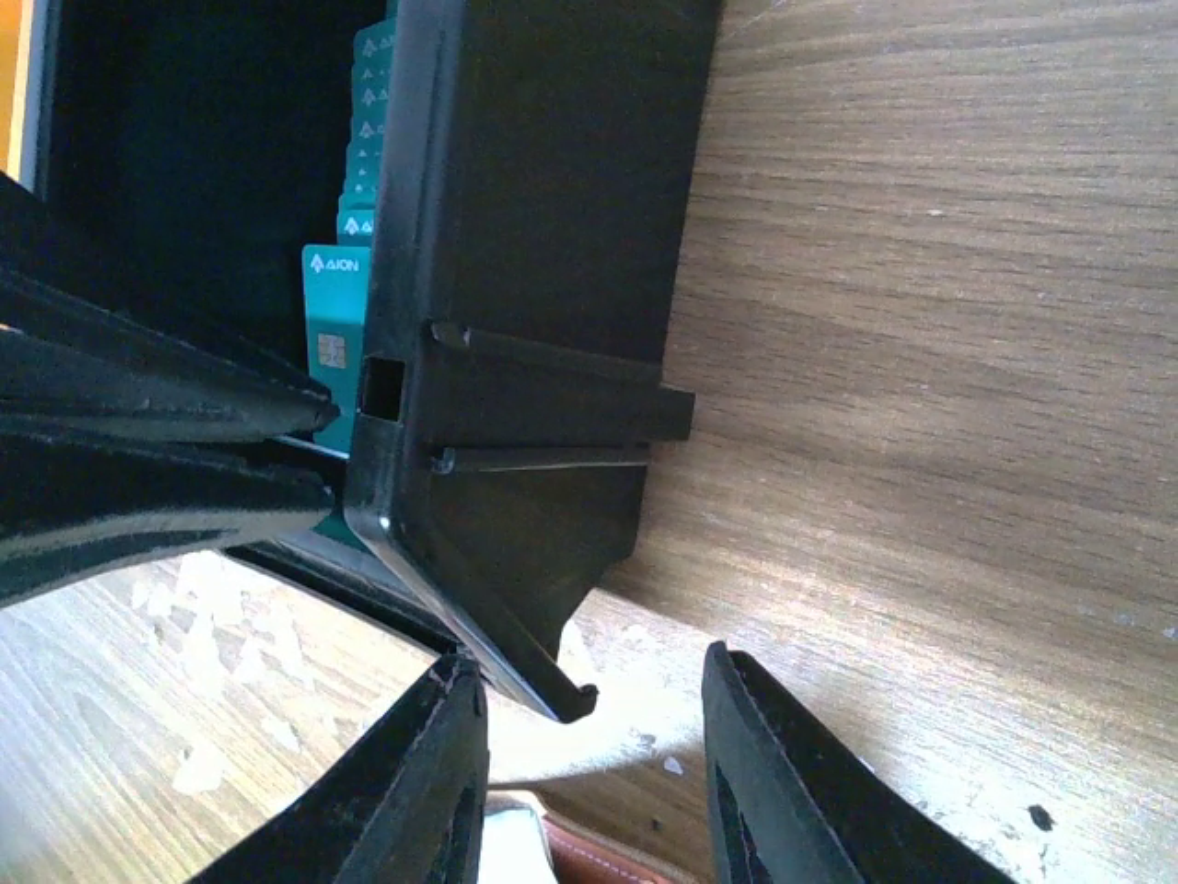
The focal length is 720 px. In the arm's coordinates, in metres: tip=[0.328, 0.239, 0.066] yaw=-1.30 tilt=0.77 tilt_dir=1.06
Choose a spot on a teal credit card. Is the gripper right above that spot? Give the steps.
Teal credit card: at (334, 271)
Where the gripper would land: (752, 626)
Offset right in the image ≈ -0.097 m
Offset up in the image ≈ 0.082 m
Image right, in the arm's axes = (cos(yaw), sin(yaw)) = (cos(-1.30), sin(-1.30)) = (0.267, -0.964)
Image up, in the arm's axes = (-sin(yaw), cos(yaw)) = (0.964, 0.267)
Move = offset right × image right + offset up × image up = -0.097 × (0.267, -0.964) + 0.082 × (0.964, 0.267) = (0.053, 0.115) m
New position = tip + move = (0.328, 0.239) + (0.053, 0.115) = (0.381, 0.354) m
Distance to move = √(0.053² + 0.115²) = 0.127 m
Lined up (within 0.02 m)? 0.127 ≥ 0.02, so no
